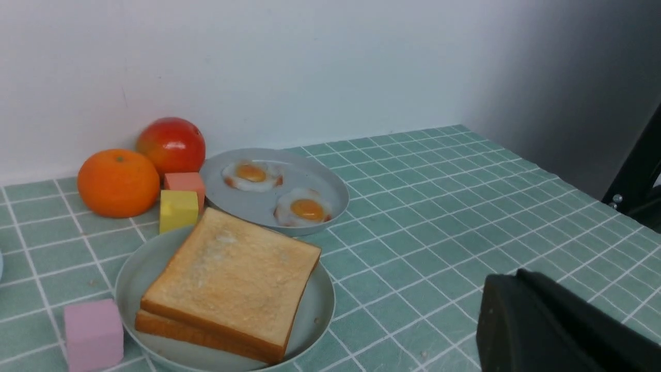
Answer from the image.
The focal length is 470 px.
Query: what depth is the plate located at [315, 310] at
A rough figure will do. Reply in plain English.
Result: The depth is 425 millimetres.
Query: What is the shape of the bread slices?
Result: The bread slices are roughly square.
Query: Estimate the distance from the camera to the spot at pixel [317, 286]. A rough figure will do. Reply in plain English.
Result: Approximately 449 millimetres.
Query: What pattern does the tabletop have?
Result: The tabletop has a grid of green tiles separated by pale lines.
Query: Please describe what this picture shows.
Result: The picture shows a tiled surface holding a plate of sliced bread, a grey plate with two fried eggs, an orange and a red round fruit, and several small coloured blocks, with part of a dark object visible in the lower right corner.
